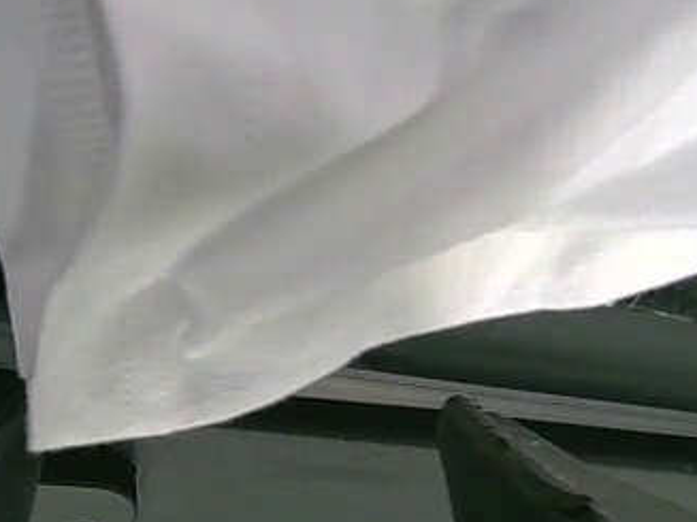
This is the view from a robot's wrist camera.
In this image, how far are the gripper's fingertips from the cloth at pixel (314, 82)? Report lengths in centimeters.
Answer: 6.8
